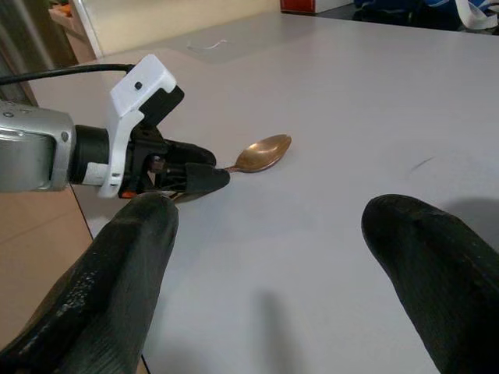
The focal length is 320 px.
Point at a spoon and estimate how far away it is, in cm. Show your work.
Position in the image: (262, 155)
Edge pixels: (253, 144), (265, 169)
Apparent span = √((265 - 253)² + (169 - 144)²) = 28 px
Actual span ≈ 3.0 cm
Depth = focal length · actual span / apparent span = 320 · 3.0 / 28 = 34.3 cm
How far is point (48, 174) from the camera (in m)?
0.211
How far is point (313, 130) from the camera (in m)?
0.366
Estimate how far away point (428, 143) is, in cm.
31.8
